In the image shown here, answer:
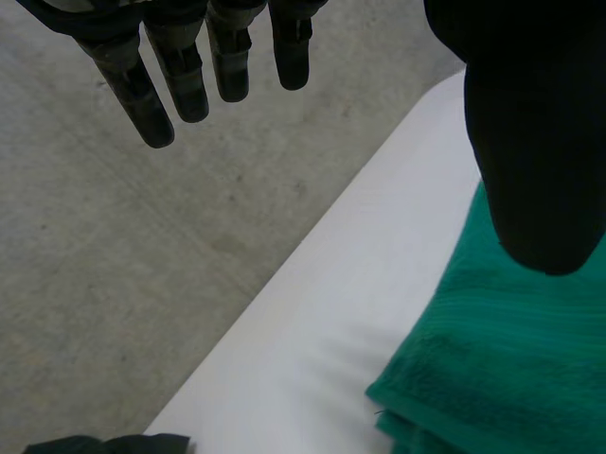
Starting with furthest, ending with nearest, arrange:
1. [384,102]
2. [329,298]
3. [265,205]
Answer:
[384,102] → [265,205] → [329,298]

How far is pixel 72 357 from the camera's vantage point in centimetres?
53.8

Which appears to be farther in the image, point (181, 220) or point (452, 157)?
point (181, 220)

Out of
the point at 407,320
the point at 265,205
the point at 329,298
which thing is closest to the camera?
the point at 407,320

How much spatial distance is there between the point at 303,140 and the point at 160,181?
285mm

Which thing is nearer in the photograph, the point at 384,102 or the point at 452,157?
the point at 452,157

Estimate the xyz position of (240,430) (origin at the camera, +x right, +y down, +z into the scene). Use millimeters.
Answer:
(-64, 204, 374)

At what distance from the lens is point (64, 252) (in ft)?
1.78

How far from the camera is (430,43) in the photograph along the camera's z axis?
3.037 ft

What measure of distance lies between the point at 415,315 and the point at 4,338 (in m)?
0.54

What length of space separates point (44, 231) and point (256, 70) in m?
0.45

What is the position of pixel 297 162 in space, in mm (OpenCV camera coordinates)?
(-12, -134, 731)

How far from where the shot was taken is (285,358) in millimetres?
417

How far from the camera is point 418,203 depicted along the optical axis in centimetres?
46.8

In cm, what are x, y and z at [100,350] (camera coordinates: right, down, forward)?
(-30.6, 18.1, 55.5)

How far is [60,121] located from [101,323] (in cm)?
31.2

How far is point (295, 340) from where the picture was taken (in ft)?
1.42

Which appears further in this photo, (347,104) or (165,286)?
(347,104)

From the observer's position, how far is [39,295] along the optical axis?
52.6cm

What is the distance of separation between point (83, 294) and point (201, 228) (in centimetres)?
20.2

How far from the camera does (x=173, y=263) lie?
61.2 centimetres

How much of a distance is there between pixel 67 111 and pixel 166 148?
149 millimetres

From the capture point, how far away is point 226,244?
65.5 centimetres
